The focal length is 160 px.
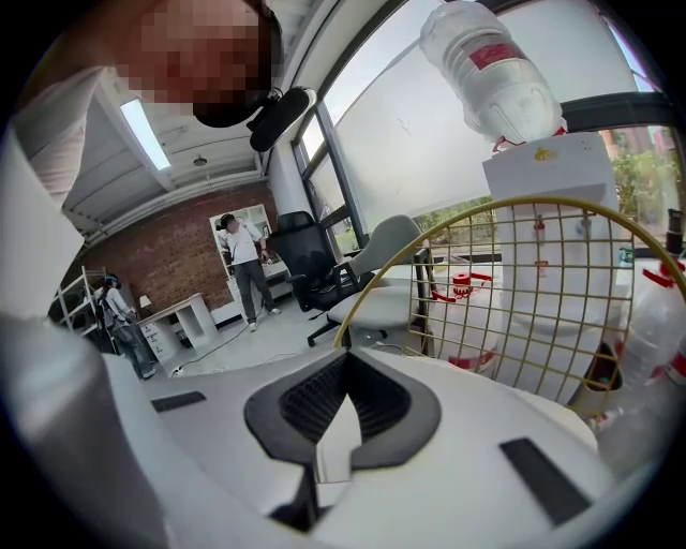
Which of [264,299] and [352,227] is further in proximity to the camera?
[264,299]

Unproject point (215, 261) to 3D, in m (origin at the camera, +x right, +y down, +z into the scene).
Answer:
(-2.480, -0.159, 2.598)

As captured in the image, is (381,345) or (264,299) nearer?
(381,345)

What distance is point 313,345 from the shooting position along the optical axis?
1.33m

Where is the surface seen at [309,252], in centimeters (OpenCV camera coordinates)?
(-32.7, -15.1, 140.9)

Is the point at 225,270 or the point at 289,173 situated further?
the point at 225,270

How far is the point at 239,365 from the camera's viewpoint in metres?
1.31

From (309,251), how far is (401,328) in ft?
3.58

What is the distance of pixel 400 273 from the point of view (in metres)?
1.15

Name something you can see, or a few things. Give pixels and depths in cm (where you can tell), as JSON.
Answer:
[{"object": "standing person", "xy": [249, 257], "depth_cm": 217.3}, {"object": "water bottle", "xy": [493, 70]}, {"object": "office chair", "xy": [307, 264], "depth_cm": 137.8}]

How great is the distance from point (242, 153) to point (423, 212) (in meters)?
3.23

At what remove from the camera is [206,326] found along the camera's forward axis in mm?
2159

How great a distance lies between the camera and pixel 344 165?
1607 millimetres

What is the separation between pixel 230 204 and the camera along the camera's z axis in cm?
269.0

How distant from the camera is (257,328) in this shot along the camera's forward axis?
2069 millimetres

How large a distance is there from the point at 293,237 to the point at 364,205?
2.666ft

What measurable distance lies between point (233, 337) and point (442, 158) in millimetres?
3112

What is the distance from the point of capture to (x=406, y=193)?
3.903ft
